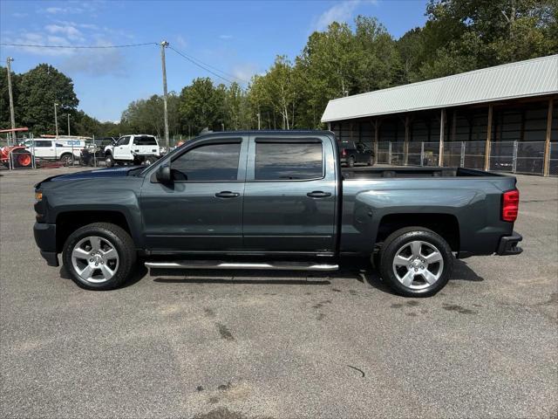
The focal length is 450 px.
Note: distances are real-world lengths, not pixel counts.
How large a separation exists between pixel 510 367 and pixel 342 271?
2672mm

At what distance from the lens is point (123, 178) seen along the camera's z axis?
16.9 feet

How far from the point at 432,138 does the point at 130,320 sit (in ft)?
126

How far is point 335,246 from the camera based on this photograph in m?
5.03

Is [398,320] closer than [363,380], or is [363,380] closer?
[363,380]

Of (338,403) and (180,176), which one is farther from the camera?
(180,176)

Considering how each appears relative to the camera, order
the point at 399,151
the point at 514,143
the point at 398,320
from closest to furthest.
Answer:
the point at 398,320
the point at 514,143
the point at 399,151

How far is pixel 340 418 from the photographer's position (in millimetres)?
2834

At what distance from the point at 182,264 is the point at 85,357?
1645 mm

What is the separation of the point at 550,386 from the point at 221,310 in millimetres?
2908

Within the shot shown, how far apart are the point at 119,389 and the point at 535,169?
24.0 metres

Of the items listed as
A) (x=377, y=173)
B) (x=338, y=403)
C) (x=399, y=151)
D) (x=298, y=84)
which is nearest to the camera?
(x=338, y=403)

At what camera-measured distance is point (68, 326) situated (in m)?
4.22

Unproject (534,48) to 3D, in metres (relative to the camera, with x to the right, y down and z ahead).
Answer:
(19.48, -12.29, 34.41)

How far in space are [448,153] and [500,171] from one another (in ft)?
13.1

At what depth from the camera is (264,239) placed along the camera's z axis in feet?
16.4

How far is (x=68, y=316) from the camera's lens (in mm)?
4465

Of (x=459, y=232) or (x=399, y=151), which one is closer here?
(x=459, y=232)

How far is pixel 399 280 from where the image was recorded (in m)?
4.98

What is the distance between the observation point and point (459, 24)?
4659cm

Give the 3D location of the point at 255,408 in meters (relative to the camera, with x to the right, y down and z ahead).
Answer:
(-0.16, 1.30, 2.94)

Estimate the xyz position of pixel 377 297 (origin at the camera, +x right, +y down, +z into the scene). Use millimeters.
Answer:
(1096, 980, 5035)

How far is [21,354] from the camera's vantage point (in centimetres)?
364
